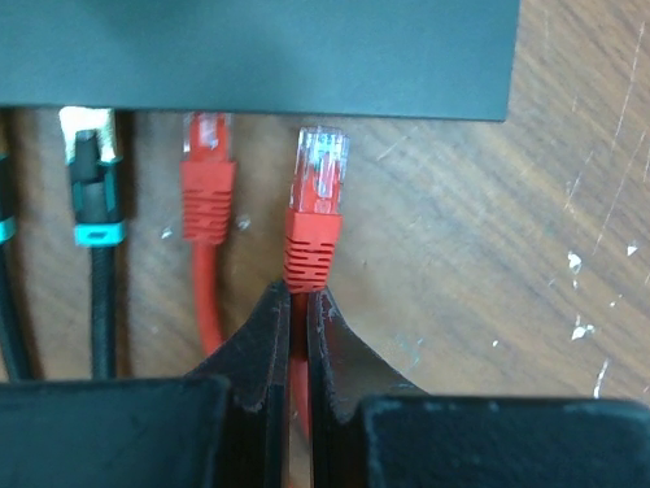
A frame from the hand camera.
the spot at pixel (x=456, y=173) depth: 15.2 centimeters.
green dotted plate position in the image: Not in view.
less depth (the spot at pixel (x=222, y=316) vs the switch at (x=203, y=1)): The switch at (x=203, y=1).
